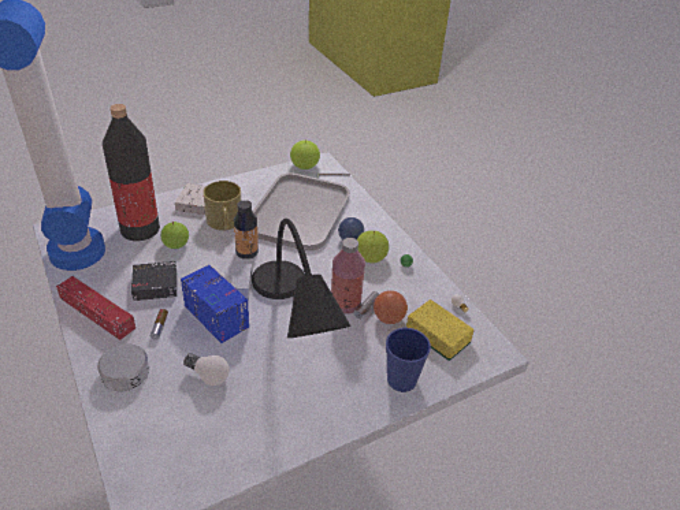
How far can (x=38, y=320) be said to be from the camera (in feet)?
6.839

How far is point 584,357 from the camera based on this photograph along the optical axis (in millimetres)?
2089

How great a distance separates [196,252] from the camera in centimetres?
141.0

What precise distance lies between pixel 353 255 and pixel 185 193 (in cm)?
52.9

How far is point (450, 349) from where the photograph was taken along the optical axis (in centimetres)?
119.3

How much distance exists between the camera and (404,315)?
1.250 meters

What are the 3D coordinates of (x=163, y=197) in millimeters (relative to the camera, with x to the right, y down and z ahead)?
(-431, -141, 1555)

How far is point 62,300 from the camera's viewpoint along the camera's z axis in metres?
1.279

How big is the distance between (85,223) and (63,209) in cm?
5.0

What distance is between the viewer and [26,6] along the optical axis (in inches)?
41.88

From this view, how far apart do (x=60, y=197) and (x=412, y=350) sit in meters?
0.742

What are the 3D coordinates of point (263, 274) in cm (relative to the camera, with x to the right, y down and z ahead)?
(-16.0, 4.0, 134.2)

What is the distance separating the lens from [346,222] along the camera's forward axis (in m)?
1.426

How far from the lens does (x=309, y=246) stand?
1.425m

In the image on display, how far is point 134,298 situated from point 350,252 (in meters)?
0.449

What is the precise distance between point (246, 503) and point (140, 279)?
2.328ft

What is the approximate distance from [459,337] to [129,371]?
0.598 meters

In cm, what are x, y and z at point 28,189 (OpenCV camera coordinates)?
(-128.6, -27.1, 261.6)
